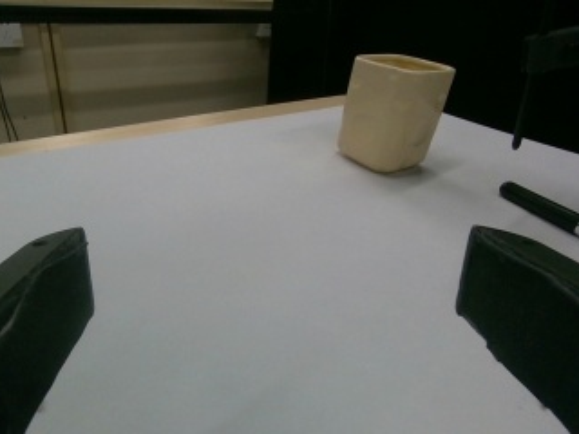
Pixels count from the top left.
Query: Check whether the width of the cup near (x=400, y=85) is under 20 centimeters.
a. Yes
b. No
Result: a
